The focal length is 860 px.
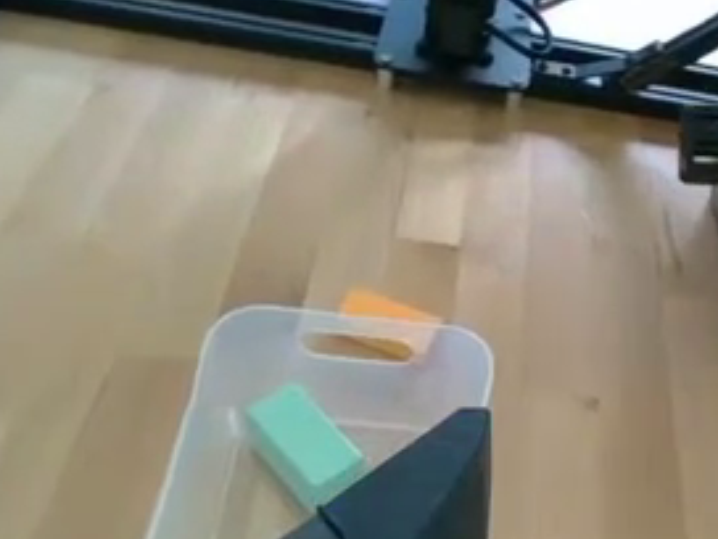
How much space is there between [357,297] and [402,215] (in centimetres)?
9.0

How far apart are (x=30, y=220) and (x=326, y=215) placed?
18.4 centimetres

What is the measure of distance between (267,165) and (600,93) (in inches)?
11.51

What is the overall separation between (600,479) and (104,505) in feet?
0.86

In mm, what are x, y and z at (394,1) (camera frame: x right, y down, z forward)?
(34, -232, 759)

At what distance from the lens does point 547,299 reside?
57.3cm

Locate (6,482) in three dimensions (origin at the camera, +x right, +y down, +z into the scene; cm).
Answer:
(-17.1, 10.7, 46.7)

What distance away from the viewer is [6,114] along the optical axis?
2.202 ft

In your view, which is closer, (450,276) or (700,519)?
(700,519)

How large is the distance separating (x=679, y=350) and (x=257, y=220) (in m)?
0.30

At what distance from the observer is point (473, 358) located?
0.45 meters

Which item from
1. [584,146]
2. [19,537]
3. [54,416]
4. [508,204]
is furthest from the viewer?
[584,146]

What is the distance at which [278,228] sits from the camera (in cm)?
60.6

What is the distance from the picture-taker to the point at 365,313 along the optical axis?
0.55 metres

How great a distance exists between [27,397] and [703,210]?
0.49 metres

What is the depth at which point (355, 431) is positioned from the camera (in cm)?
49.4

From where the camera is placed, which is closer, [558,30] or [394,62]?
[394,62]

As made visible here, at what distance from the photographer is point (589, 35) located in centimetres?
77.0

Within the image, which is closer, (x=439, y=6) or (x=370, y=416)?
(x=370, y=416)

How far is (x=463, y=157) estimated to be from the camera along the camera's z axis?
26.49 inches

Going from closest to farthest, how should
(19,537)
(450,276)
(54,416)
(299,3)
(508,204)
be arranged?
1. (19,537)
2. (54,416)
3. (450,276)
4. (508,204)
5. (299,3)

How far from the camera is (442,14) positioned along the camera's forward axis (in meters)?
0.69

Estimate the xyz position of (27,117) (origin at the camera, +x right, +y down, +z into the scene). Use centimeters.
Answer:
(-22.8, -10.7, 67.1)
